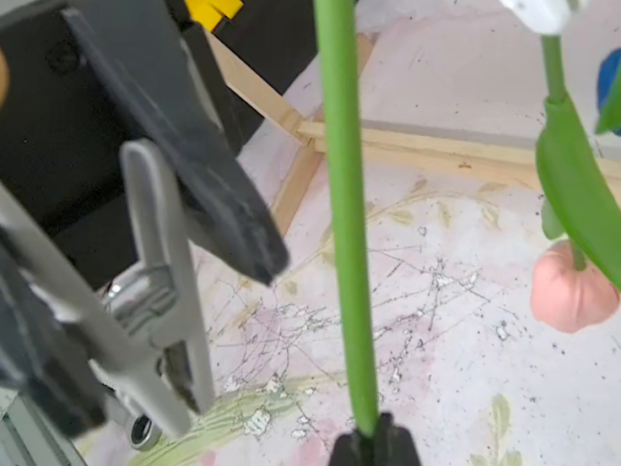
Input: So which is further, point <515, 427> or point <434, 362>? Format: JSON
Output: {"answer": "point <434, 362>"}
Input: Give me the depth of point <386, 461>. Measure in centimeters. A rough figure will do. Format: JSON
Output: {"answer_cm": 9}
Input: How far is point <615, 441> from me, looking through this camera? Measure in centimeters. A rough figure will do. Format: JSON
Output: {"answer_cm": 33}
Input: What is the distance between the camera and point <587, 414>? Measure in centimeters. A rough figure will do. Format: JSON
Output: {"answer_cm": 35}
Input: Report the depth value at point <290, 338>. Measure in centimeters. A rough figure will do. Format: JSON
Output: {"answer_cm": 53}
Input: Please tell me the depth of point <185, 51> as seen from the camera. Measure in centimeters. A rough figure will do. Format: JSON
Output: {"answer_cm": 12}
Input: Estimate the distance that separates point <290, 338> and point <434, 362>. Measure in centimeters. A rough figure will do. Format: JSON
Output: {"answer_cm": 15}
